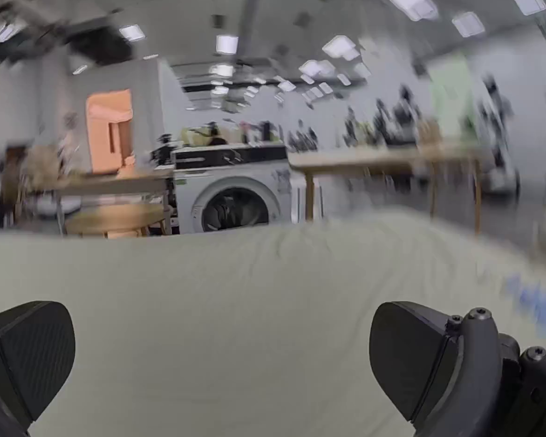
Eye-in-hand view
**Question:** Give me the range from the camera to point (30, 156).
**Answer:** Depth: 1.02 metres.

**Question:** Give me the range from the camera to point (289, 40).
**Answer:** Depth: 6.92 metres.

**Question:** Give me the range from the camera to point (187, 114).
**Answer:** Depth: 7.16 metres.

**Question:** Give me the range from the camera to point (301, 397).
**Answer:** Depth: 0.28 metres.

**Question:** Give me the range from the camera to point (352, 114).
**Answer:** Depth: 6.21 metres.

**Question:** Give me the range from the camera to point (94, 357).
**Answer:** Depth: 0.29 metres.

